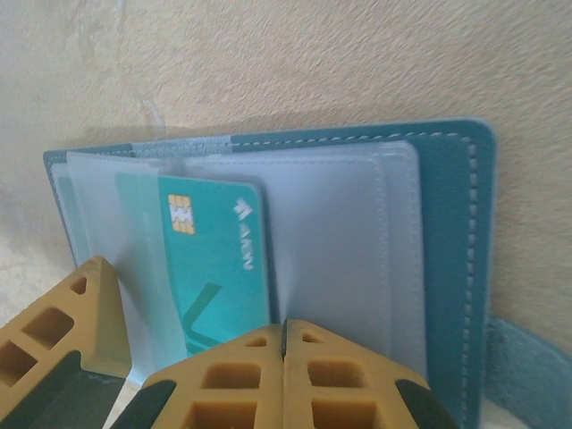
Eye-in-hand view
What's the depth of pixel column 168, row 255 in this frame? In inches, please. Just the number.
4
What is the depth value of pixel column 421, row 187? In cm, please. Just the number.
7
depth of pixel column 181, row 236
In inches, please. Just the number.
4
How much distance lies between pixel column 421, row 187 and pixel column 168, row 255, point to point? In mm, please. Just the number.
78
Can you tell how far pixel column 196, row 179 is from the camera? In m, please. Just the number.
0.09
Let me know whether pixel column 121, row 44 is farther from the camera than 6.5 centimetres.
yes
